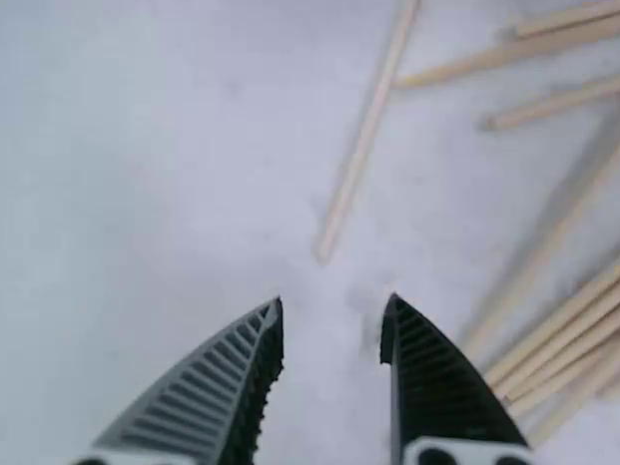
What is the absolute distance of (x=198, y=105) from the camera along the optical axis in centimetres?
21.1

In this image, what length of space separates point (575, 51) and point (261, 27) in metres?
0.125

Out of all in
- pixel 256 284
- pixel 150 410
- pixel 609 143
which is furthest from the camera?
pixel 256 284

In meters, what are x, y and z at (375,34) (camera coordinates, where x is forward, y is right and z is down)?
(0.183, 0.027, -0.080)

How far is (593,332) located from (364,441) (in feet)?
0.350

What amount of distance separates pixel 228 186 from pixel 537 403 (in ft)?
0.528

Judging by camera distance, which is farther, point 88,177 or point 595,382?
point 88,177

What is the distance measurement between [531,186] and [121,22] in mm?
201

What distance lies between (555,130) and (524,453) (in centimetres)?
13.3

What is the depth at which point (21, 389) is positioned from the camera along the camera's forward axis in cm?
26.8

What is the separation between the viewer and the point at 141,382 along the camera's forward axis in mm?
240

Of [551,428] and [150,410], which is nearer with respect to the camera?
[150,410]

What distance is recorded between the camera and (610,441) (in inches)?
6.85

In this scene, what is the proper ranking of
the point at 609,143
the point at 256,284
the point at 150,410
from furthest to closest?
the point at 256,284, the point at 609,143, the point at 150,410

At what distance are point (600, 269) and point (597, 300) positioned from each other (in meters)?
0.012

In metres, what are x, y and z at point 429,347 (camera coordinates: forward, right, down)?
(0.106, 0.028, 0.027)

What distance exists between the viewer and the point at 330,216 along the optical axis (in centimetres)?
19.8

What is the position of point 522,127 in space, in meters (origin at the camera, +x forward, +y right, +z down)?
(0.172, 0.081, -0.040)

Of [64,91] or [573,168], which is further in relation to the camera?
[64,91]

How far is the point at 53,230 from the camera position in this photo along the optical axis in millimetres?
246

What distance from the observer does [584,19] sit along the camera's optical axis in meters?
0.161

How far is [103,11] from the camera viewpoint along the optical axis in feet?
0.731

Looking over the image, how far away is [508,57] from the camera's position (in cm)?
17.0
